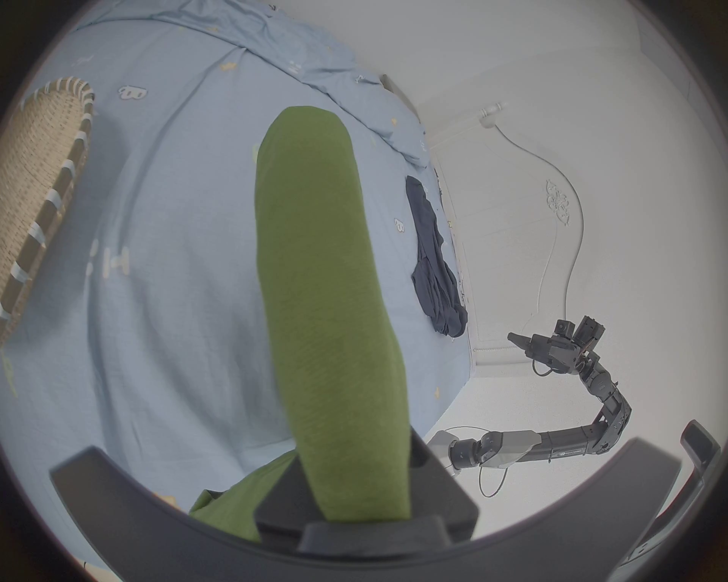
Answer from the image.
Comparing the spot at (483, 391) with the spot at (271, 442), the object at greater depth is the spot at (483, 391).
Depth-wise, of the spot at (434, 354) and the spot at (207, 403), the nearer is the spot at (207, 403).
Looking through the camera, the spot at (453, 249) is about 91.5 cm away.
The spot at (431, 114) is at a depth of 113.4 cm.
The range from the camera to the spot at (205, 205) is 17.2 cm.
